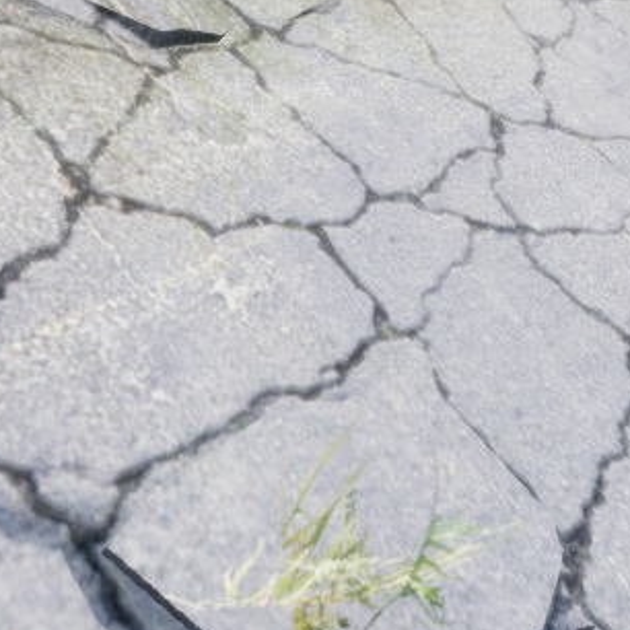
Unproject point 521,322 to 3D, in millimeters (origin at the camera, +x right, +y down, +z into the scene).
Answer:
(400, 9, 1401)

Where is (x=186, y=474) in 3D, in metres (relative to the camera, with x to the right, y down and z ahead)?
(-0.18, 0.21, 0.88)

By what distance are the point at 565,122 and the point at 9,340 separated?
64.3 inches

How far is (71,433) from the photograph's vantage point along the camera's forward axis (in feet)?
2.87

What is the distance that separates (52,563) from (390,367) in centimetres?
61

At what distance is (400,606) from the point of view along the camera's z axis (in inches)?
36.5

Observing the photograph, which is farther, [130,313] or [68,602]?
[130,313]

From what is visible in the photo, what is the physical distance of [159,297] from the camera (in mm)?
1051

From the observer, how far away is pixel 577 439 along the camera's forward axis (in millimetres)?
1293

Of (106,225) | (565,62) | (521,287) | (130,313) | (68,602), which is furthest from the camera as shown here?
(565,62)

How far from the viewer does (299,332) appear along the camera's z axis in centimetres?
114

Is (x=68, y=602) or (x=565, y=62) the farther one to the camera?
(x=565, y=62)

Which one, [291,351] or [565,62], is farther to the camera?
[565,62]

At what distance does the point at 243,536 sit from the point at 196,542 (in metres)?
0.07

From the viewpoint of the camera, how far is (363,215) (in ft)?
4.50

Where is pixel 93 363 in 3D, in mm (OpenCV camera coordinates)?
(-331, 70, 942)

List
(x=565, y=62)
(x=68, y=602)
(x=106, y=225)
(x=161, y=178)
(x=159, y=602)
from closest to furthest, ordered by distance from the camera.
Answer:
1. (x=68, y=602)
2. (x=159, y=602)
3. (x=106, y=225)
4. (x=161, y=178)
5. (x=565, y=62)

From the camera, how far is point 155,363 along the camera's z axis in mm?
987

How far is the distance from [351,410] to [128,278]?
0.41m

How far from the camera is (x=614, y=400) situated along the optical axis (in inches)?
54.8

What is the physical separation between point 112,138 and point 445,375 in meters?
0.75

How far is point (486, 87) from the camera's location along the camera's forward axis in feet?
6.12

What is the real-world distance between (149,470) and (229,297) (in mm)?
336
